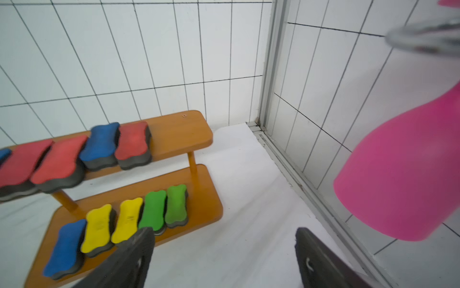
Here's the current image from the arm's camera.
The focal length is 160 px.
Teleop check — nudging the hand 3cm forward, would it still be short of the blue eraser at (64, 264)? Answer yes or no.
Yes
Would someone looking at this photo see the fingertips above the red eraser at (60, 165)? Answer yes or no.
No.
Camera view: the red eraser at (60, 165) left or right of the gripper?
Left, I think.
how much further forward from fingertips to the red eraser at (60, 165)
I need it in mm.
Roughly 83mm ahead of the tips.
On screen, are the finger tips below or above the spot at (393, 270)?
In the photo, the finger tips are above the spot at (393, 270).
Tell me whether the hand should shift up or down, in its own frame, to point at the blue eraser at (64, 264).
Move the gripper down.
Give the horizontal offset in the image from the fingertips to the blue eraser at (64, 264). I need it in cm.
Approximately 22.0cm left.
